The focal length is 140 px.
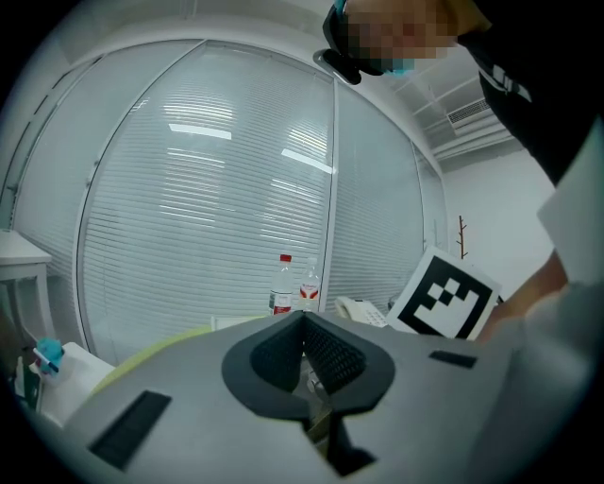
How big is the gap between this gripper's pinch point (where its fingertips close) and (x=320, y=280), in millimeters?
549

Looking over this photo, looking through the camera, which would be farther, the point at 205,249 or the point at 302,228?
the point at 302,228

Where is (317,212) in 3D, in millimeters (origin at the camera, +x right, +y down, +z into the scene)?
(71, -136, 656)

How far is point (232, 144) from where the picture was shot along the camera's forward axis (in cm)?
49.8

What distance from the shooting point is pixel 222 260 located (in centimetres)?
47.9

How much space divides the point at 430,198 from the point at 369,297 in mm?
1503

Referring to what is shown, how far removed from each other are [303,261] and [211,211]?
0.418 metres

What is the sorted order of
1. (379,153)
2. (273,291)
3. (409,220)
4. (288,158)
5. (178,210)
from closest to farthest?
(273,291) < (178,210) < (288,158) < (379,153) < (409,220)

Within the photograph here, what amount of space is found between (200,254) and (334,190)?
26.26 inches

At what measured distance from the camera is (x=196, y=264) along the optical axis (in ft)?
1.440

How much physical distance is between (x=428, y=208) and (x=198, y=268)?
2.025 metres

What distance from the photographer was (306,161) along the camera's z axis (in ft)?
2.108

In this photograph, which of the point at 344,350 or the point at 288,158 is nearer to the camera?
the point at 344,350

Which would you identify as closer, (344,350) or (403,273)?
(344,350)

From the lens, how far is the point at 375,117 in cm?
96.3

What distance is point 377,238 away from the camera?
835 millimetres

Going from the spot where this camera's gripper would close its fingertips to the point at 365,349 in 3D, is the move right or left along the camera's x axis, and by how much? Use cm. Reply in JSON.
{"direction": "right", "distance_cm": 2.4}

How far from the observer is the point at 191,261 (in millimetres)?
431

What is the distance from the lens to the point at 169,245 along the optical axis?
398 millimetres

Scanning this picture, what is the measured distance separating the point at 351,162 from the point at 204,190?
794mm

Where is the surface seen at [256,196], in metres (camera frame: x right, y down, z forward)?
(-0.184, -0.180, 0.539)

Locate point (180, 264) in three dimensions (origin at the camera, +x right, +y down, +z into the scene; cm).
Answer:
(-43.3, 8.2, 41.3)

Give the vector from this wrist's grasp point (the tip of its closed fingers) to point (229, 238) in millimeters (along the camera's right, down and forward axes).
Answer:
(-276, -62, 384)

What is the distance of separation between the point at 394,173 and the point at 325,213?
829 millimetres

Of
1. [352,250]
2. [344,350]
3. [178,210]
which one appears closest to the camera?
[344,350]

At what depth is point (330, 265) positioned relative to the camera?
668 millimetres

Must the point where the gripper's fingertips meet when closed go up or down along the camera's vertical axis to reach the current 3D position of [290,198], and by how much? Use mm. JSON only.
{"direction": "up", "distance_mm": 241}
